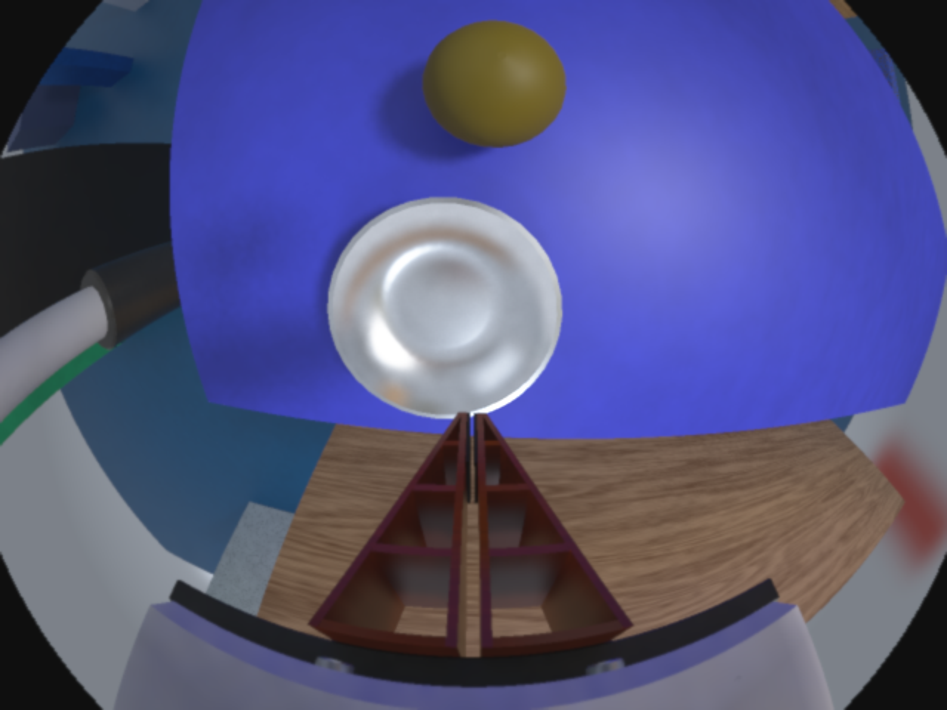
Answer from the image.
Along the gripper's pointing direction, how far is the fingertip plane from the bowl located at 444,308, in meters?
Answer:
Around 0.112m to go.
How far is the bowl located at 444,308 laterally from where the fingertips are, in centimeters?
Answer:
That's 1.7cm left.
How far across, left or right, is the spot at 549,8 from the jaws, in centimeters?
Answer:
Should be 4.7cm right.
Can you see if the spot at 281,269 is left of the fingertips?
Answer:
Yes.
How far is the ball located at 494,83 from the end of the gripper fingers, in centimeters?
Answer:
The ball located at 494,83 is 12.5cm away.
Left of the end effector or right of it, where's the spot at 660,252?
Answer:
Right, as far as I can tell.
